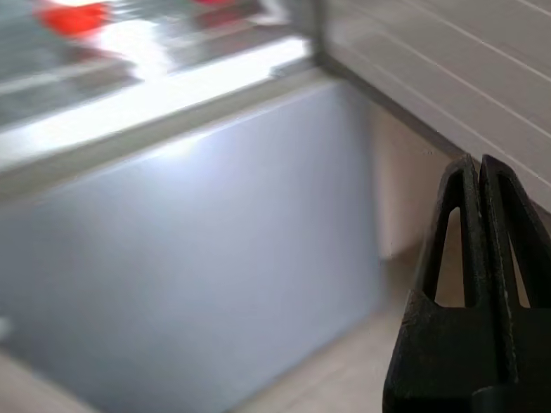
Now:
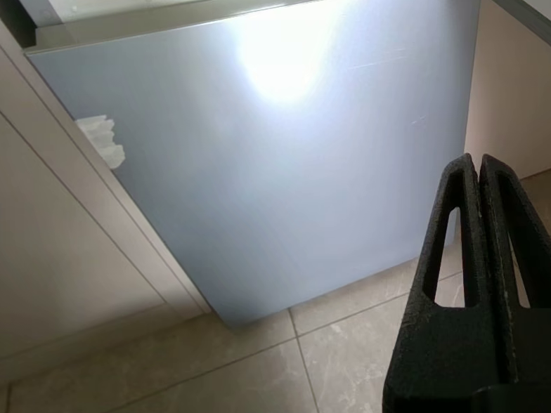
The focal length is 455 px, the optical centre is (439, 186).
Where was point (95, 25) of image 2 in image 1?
out of view
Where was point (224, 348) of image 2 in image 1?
out of view
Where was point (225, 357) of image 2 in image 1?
out of view
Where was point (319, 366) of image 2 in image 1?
out of view
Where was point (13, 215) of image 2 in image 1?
out of view
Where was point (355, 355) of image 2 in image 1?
out of view
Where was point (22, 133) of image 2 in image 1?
out of view
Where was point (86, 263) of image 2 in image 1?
out of view
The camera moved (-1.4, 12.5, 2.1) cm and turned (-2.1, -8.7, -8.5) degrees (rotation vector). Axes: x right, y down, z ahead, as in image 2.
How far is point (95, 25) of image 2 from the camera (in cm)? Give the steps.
In image 1: out of view, so can't triangulate
Estimated depth ≈ 56.4 cm
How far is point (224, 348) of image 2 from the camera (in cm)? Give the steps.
In image 1: out of view, so can't triangulate
Estimated depth ≈ 107.2 cm
